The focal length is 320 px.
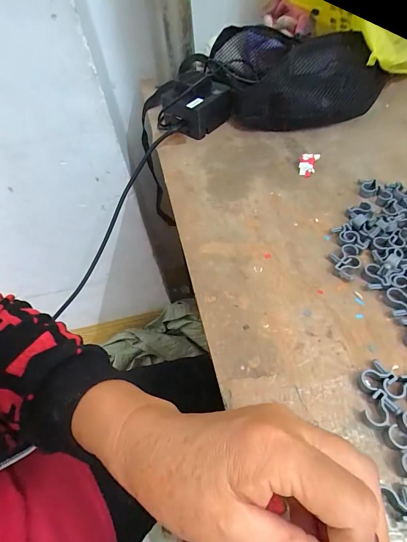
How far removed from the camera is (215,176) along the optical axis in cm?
40.6

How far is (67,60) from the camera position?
16.78 inches

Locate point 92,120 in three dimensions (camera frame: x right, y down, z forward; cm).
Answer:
(-17.2, -23.3, 49.4)

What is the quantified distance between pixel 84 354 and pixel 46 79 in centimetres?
41.0

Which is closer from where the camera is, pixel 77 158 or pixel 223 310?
pixel 223 310

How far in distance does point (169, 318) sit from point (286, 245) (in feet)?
2.09

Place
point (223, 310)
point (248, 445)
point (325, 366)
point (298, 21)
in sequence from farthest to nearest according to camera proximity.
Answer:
point (298, 21) > point (223, 310) > point (325, 366) > point (248, 445)

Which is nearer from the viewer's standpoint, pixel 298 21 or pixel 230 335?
pixel 230 335

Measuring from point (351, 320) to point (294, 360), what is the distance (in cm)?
6.4

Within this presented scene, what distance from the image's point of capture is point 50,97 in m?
0.46

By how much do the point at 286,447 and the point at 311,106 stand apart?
0.43 m

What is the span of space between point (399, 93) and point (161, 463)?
0.60 m

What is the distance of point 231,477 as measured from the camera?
137 millimetres

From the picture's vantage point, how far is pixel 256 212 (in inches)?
14.29

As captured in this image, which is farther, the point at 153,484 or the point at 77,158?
the point at 77,158

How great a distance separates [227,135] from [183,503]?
0.43 meters

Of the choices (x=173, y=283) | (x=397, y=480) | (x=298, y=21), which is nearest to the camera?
(x=397, y=480)

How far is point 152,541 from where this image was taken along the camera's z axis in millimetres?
389

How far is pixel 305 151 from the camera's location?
16.24 inches

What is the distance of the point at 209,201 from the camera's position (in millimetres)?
378

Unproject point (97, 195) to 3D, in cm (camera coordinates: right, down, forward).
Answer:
(-20.5, -14.7, 61.8)

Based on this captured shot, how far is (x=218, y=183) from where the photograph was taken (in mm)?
398

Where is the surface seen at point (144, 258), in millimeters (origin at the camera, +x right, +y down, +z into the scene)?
(-143, -30, 782)
